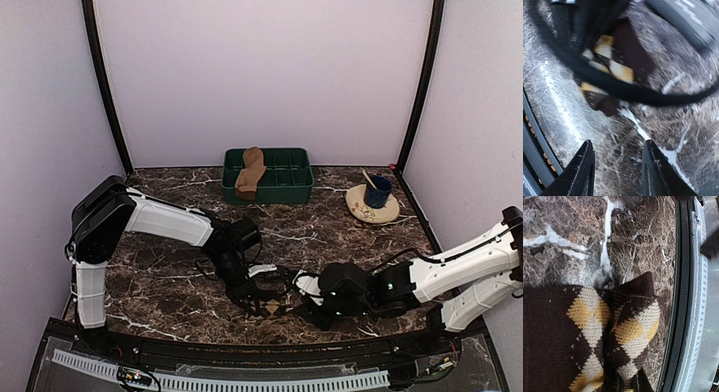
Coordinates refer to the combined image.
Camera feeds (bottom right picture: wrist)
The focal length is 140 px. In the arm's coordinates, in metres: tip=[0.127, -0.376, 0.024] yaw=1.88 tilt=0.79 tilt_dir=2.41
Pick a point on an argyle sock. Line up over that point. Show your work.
Argyle sock: at (599, 334)
Going straight down, the gripper lands at: (615, 360)
Offset right in the image: about -0.024 m
Offset up in the image: about 0.034 m
Image right, in the arm's axes = (cos(yaw), sin(yaw)) = (cos(1.88), sin(1.88)) = (-0.304, 0.953)
Image up, in the arm's axes = (-sin(yaw), cos(yaw)) = (-0.953, -0.304)
Move = offset right * image right + offset up * image up = -0.024 * (-0.304, 0.953) + 0.034 * (-0.953, -0.304) = (-0.025, -0.033) m
New position = tip + move = (0.127, -0.376) + (-0.025, -0.033) = (0.102, -0.409) m
Length of the move = sqrt((-0.025)^2 + (-0.033)^2) = 0.041 m
Lined up to begin with (within 0.02 m)? 0.041 >= 0.02, so no
